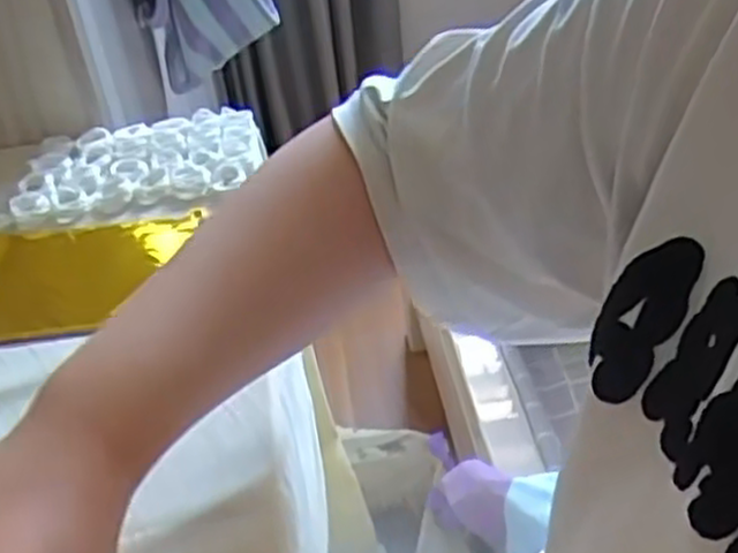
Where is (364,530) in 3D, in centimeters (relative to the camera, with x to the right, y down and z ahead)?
(-0.5, 30.9, 106.5)

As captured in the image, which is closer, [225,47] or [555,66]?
[555,66]

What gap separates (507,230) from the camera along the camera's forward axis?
1.216 feet

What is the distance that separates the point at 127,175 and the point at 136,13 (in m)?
0.39

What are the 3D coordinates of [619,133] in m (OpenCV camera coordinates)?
(0.091, -0.052, 0.316)

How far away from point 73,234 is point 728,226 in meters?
0.50

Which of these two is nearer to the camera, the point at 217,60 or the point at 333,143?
the point at 333,143

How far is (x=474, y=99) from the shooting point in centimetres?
37.6

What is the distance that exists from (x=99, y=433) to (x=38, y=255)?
32.0cm

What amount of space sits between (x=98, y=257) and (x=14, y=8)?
243 mm

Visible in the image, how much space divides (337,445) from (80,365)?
0.73m

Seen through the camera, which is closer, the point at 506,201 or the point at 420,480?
the point at 506,201

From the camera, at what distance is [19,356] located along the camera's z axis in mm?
547

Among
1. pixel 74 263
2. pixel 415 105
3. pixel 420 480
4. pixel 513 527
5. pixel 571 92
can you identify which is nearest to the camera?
pixel 571 92

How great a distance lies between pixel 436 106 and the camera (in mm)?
396

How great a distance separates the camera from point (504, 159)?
0.36 metres

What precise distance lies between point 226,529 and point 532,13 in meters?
0.28

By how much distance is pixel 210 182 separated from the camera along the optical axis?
669 millimetres

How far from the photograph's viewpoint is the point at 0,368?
540 millimetres

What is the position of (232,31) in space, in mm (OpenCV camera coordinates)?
(-163, -293, 1067)

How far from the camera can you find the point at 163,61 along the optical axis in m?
1.08

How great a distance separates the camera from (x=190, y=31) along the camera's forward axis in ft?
3.45

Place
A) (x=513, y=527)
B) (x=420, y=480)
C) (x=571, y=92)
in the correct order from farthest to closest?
(x=420, y=480) > (x=513, y=527) > (x=571, y=92)
